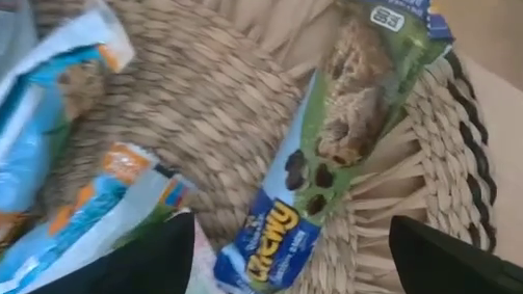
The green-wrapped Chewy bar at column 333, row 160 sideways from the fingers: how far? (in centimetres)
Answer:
Right 1.5 centimetres.
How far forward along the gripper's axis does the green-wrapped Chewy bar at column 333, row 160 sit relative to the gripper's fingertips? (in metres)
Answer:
Approximately 0.022 metres.
